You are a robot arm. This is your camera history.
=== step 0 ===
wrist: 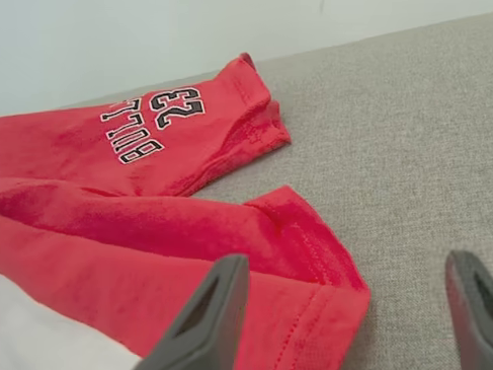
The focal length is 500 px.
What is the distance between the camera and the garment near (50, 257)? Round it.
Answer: 0.21 metres.
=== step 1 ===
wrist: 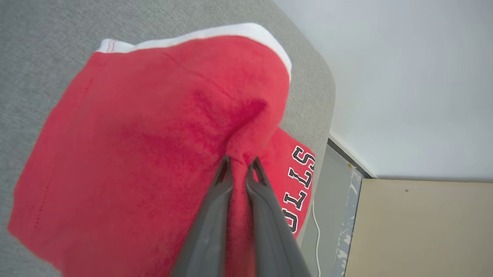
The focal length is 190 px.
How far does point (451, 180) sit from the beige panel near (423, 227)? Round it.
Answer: 0.24 metres.
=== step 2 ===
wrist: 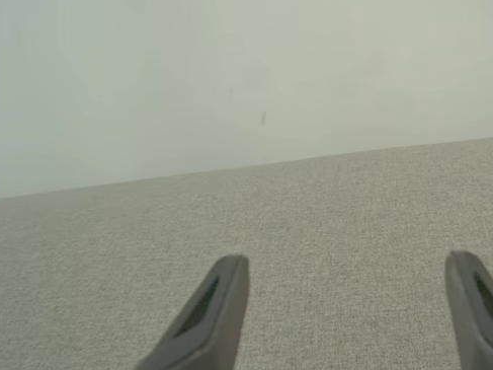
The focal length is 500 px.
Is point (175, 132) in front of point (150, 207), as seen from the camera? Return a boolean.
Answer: False
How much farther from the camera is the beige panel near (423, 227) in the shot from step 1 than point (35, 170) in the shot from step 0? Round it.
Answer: 0.48 metres.
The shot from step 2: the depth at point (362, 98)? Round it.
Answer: 0.62 metres.
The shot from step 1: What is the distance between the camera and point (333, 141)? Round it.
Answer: 0.86 metres.
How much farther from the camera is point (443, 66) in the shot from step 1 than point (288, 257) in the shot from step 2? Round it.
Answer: 0.10 metres.
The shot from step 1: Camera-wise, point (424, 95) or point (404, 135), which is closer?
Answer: Point (424, 95).
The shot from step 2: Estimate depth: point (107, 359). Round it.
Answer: 0.26 metres.
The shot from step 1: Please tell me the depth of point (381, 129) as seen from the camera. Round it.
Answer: 0.67 metres.
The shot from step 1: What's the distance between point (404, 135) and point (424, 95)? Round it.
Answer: 0.20 metres.
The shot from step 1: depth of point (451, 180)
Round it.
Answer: 0.78 metres.
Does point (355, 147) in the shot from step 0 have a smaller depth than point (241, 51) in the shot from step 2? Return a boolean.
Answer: True
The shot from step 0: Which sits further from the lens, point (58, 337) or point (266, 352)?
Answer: Point (58, 337).
